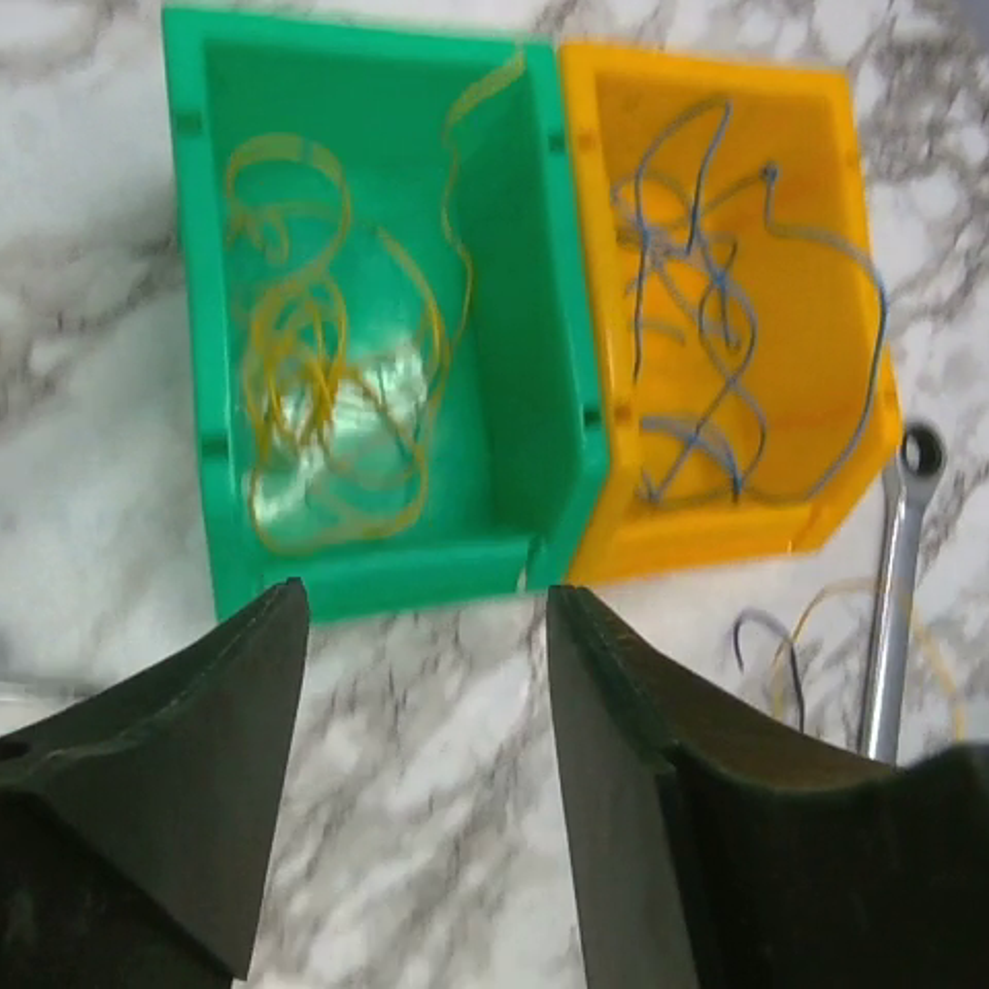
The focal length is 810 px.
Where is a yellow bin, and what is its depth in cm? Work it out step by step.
Location: (812, 297)
Endpoints: (728, 64), (736, 558)
Span in the image = √((736 - 728)² + (558 - 64)²) = 494 px
Real span ≈ 17.8 cm
Distance from the camera = focal length · real span / span in the image = 810 · 17.8 / 494 = 29.2 cm
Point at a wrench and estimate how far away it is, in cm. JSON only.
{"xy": [911, 474], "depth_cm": 38.1}
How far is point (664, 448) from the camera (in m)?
0.345
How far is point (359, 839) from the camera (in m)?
0.296
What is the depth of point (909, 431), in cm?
38.8
